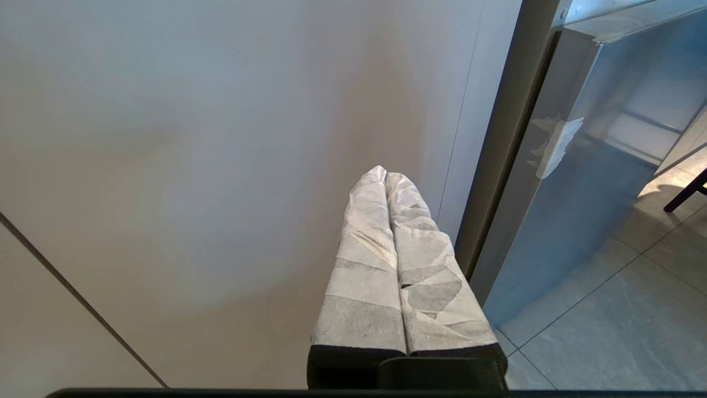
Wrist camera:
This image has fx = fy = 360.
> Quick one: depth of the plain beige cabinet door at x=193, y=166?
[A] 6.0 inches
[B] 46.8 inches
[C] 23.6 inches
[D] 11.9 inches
[D] 11.9 inches
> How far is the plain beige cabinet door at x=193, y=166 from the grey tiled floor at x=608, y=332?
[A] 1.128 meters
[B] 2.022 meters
[A] 1.128 meters
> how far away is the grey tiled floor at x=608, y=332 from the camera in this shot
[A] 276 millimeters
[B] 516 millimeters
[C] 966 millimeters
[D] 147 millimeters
[C] 966 millimeters
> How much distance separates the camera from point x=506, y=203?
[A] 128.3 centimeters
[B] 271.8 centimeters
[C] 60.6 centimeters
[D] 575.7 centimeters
[C] 60.6 centimeters
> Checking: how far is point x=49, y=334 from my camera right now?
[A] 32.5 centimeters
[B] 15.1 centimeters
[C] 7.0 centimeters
[A] 32.5 centimeters
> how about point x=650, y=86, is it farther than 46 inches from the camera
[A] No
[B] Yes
[A] No
